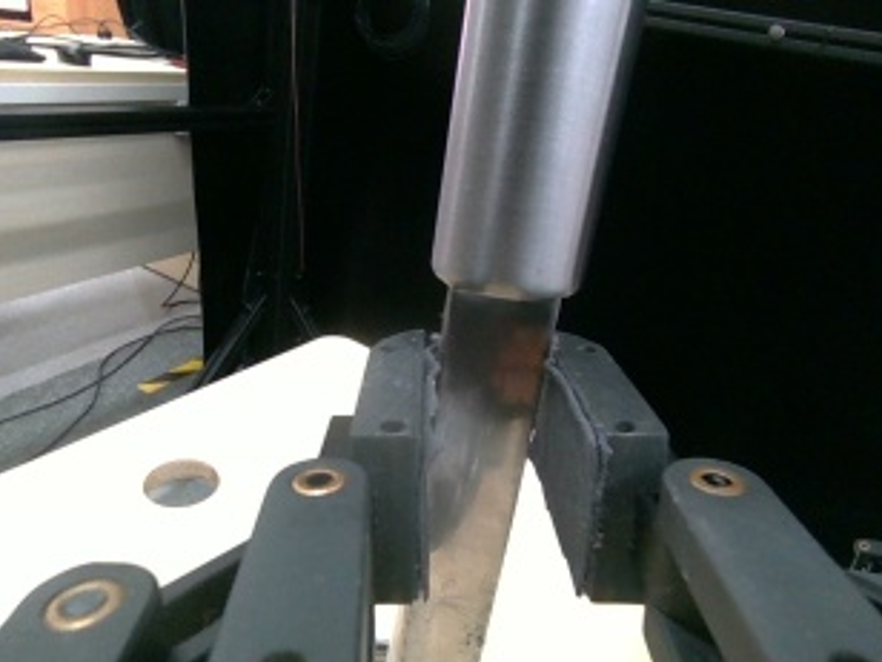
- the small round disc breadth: 0.049 m
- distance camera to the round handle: 0.085 m
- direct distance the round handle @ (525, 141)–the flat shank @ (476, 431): 0.043 m
